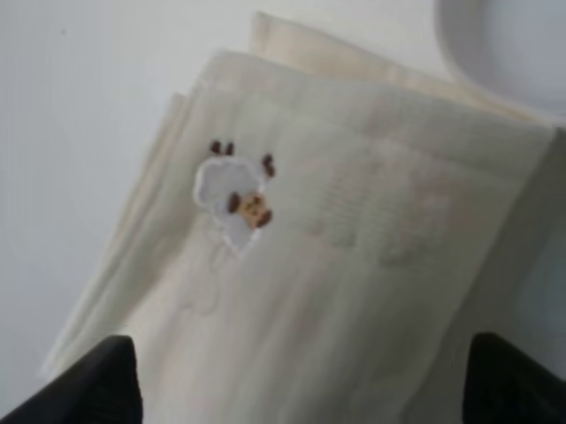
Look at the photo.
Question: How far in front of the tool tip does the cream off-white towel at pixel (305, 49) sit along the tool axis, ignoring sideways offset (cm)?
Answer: 8.2 cm

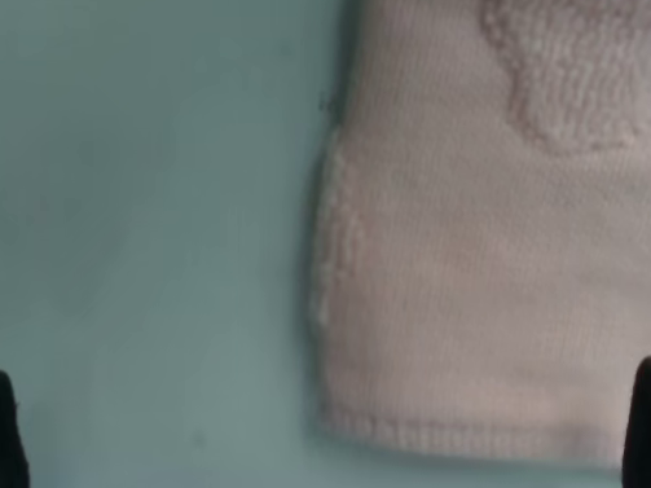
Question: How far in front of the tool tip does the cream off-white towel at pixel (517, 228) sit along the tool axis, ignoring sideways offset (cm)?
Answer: 2.4 cm

